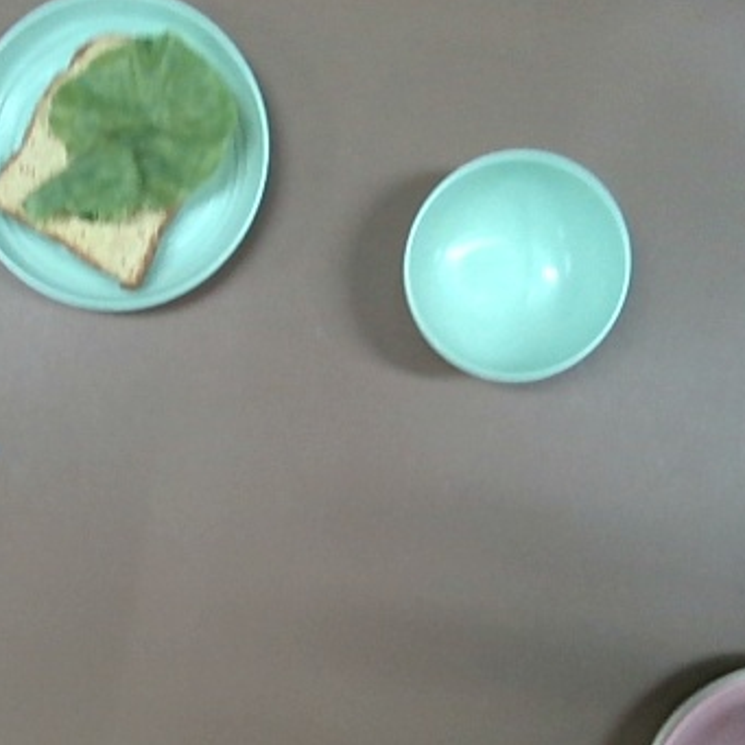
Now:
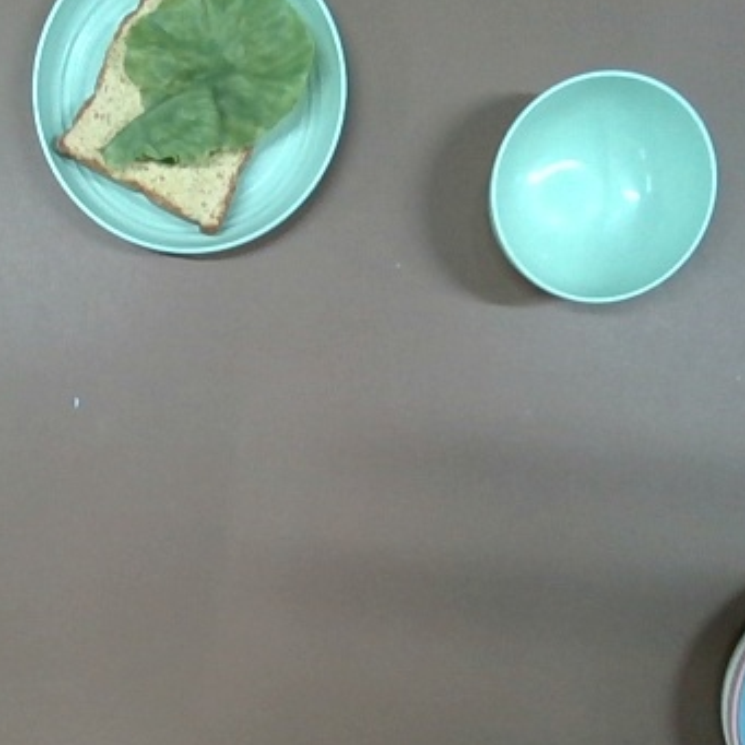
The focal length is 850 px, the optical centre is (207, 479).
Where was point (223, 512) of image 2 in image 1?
[133, 569]
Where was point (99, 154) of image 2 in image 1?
[21, 206]
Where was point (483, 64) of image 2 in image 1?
[409, 139]
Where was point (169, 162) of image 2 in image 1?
[90, 218]
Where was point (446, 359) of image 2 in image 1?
[363, 427]
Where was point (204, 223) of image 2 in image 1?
[124, 280]
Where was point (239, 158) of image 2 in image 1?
[160, 218]
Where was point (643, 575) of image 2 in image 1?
[559, 658]
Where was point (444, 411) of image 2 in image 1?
[360, 480]
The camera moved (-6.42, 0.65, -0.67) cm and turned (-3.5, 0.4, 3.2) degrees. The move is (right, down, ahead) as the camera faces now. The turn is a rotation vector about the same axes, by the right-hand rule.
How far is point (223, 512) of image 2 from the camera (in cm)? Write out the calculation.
In image 1: (133, 569)
Lens distortion: small
With the camera's turn undone = (133, 569) rotated by (3.5, -0.4, -3.2) degrees = (131, 521)
Parallax in x = 131 - 223 = -92 px
Pixels from centre = 131 - 207 = -76 px
Depth = (focal length * move right - pixels from centre * move ahead) / parallax = (850 * (-6.42) - (-76) * (-0.67)) / (-92) = (-5457 - 50.92) / (-92) = -5507.92 / (-92) = 59.9 cm
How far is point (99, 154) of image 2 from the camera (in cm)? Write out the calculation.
In image 1: (21, 206)
Lens distortion: small
With the camera's turn undone = (21, 206) rotated by (3.5, -0.4, -3.2) degrees = (-6, 158)
Parallax in x = -6 - 99 = -105 px
Pixels from centre = -6 - 207 = -213 px
Depth = (focal length * move right - pixels from centre * move ahead) / parallax = (850 * (-6.42) - (-213) * (-0.67)) / (-105) = (-5457 - 142.71) / (-105) = -5599.71 / (-105) = 53.3 cm
